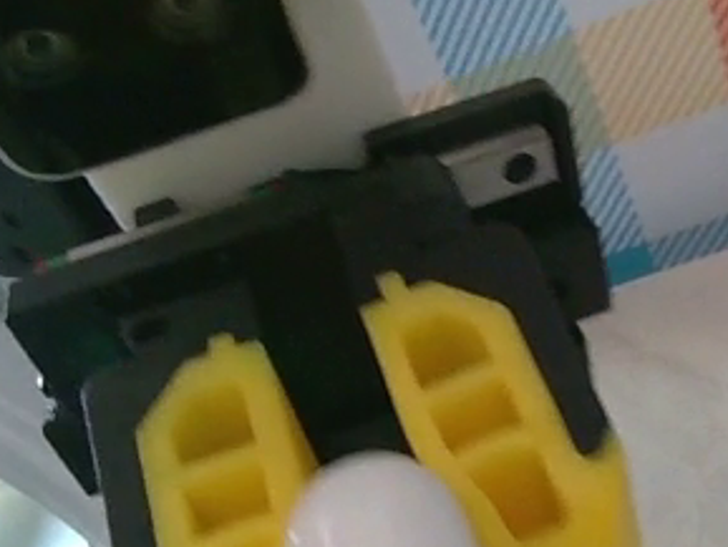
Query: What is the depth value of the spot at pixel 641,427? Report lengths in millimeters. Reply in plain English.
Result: Around 564 mm.
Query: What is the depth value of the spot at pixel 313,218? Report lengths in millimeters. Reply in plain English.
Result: Around 151 mm.
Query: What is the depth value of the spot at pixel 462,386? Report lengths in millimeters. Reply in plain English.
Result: Around 126 mm.
